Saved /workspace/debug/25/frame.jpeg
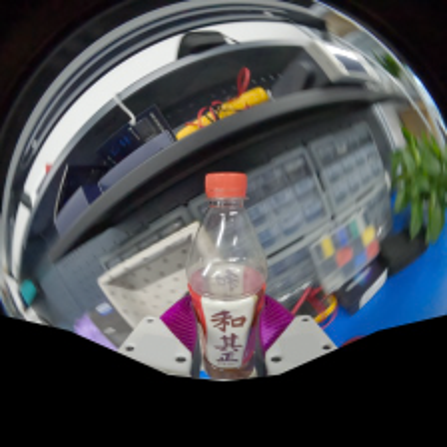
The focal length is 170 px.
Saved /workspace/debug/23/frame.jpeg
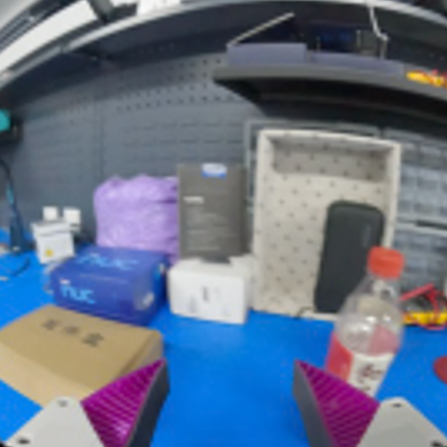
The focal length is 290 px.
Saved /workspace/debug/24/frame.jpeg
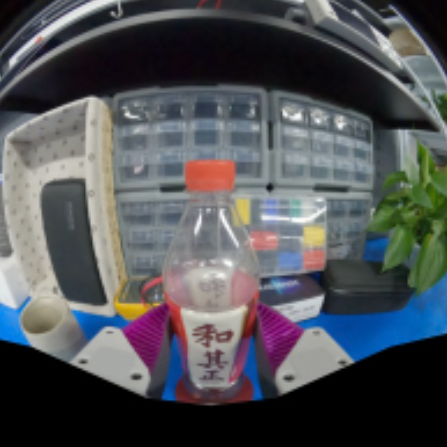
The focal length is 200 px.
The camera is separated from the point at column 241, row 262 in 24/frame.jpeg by 9.9 centimeters.
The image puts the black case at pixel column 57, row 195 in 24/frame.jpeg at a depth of 21.7 centimeters.
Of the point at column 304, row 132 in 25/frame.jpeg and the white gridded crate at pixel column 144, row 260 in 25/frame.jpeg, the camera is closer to the white gridded crate at pixel column 144, row 260 in 25/frame.jpeg.
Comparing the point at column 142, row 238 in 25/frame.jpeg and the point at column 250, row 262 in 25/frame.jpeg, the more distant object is the point at column 142, row 238 in 25/frame.jpeg.
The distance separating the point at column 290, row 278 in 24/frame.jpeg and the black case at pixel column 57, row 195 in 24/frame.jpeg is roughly 39.2 centimeters.
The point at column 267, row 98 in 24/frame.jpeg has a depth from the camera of 30.4 centimeters.
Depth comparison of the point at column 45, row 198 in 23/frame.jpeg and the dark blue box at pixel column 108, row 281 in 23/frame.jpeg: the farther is the point at column 45, row 198 in 23/frame.jpeg.
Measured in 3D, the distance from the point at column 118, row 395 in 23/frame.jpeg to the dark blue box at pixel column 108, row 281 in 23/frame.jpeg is 38.7 centimeters.
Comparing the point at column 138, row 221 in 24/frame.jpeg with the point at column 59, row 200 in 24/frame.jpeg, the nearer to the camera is the point at column 59, row 200 in 24/frame.jpeg.
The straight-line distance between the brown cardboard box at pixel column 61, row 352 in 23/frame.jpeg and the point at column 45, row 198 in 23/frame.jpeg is 98.7 centimeters.
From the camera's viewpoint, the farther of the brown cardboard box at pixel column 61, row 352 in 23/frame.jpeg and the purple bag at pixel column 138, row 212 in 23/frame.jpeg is the purple bag.
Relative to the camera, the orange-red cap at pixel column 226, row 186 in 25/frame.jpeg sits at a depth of 9.9 centimeters.
